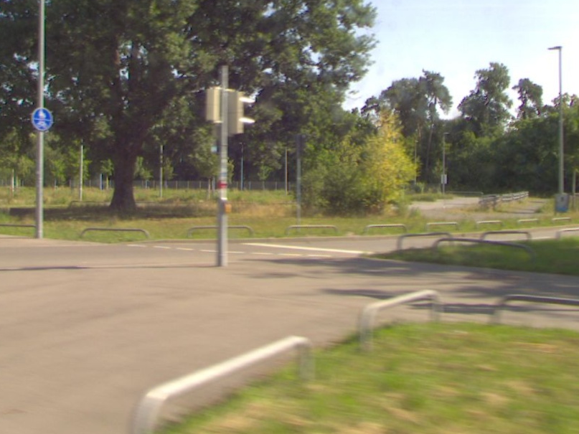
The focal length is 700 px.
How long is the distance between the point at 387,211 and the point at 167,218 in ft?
34.8

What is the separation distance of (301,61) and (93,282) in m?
25.3

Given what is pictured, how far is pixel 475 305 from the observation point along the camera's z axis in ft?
30.8

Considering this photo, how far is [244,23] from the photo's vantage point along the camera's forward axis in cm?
2733

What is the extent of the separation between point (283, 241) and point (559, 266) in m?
8.02

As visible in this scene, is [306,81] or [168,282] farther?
[306,81]

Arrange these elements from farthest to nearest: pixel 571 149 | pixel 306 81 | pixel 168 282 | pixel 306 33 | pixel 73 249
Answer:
pixel 571 149, pixel 306 81, pixel 306 33, pixel 73 249, pixel 168 282

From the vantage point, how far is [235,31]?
26777 mm

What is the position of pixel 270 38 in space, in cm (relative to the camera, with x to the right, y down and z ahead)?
(-72, -640, 2597)

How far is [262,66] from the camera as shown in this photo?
31.6 m

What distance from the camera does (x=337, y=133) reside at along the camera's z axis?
34797 millimetres

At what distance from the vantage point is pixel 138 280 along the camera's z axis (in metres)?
10.6

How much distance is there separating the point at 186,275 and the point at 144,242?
23.8 ft

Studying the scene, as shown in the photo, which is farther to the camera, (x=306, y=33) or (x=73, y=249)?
(x=306, y=33)

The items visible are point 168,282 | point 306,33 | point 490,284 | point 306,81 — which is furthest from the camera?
point 306,81

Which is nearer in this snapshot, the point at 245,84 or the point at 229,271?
the point at 229,271

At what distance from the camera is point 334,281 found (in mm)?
11236

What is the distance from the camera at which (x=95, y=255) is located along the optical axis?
48.4 feet

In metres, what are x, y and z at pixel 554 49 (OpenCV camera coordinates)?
(13.65, -8.45, 37.99)

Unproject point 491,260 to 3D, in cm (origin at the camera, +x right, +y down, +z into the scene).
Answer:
(393, 81, 1457)

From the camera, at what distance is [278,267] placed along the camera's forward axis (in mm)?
12765

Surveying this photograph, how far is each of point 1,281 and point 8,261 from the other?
3.24 meters

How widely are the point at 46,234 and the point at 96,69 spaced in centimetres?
606
